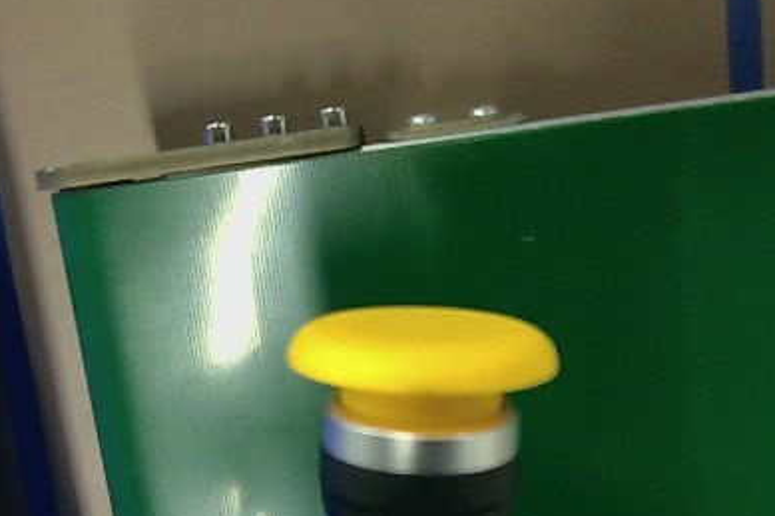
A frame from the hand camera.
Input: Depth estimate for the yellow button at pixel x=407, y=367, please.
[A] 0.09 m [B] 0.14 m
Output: B
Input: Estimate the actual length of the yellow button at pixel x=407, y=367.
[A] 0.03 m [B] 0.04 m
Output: B
